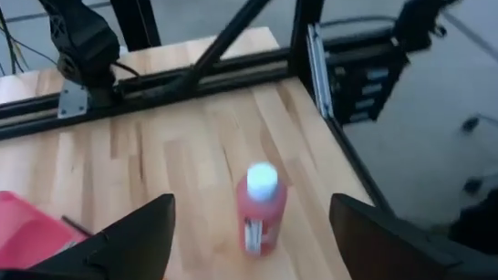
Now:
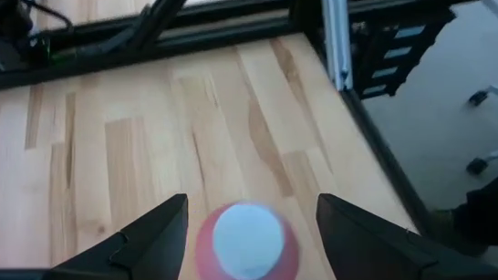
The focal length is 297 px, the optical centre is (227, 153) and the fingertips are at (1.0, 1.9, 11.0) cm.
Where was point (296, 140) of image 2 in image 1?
[294, 151]
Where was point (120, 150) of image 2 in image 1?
[175, 160]
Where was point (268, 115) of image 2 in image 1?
[274, 135]
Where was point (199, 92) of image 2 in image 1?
[226, 120]
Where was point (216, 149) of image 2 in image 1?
[239, 157]
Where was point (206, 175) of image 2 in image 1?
[233, 174]
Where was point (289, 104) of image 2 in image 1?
[289, 127]
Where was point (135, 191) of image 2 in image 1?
[186, 185]
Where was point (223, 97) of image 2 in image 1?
[242, 122]
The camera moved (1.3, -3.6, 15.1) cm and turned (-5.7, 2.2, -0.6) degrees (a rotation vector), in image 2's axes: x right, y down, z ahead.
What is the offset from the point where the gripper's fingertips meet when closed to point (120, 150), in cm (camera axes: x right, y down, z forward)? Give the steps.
In image 1: (175, 160)
Lens distortion: small
With the camera's turn undone = (175, 160) rotated by (5.7, -2.2, 0.6) degrees = (163, 130)
Disparity in x = 163 - 120 = 43 px
Pixels from centre = 163 - 227 = -64 px
Depth = (focal length * move right - pixels from centre * move ahead) / disparity = (297 * 1.3 - (-64) * 15.1) / 43 = (386.1 - (-966.4)) / 43 = 1352.5 / 43 = 31.5 cm
Right of the camera = (x - centre x) * depth / focal length = (120 - 227) * 31.5 / 297 = -11.3 cm
Down from the camera = (y - centre y) * depth / focal length = (150 - 153) * 31.5 / 297 = -0.3 cm
Offset = (right, down, depth) - fingertips = (-11.3, -0.3, 31.5) - (1.0, 1.9, 11.0) = (-12.3, -2.2, 20.5) cm
Between the fingers? no
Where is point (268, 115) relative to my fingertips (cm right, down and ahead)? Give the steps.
In image 1: (274, 135)
Lens distortion: small
With the camera's turn undone = (274, 135) rotated by (5.7, -2.2, 0.6) degrees = (263, 106)
Disparity in y = 106 - 115 = -9 px, too small to triangulate
Depth ~ 33.7 cm
Right of the camera = (x - centre x) * depth / focal length = (268 - 227) * 33.7 / 297 = 4.7 cm
Down from the camera = (y - centre y) * depth / focal length = (115 - 153) * 33.7 / 297 = -4.3 cm
Offset = (right, down, depth) - fingertips = (4.7, -4.3, 33.7) - (1.0, 1.9, 11.0) = (3.7, -6.2, 22.7) cm
Between the fingers? no
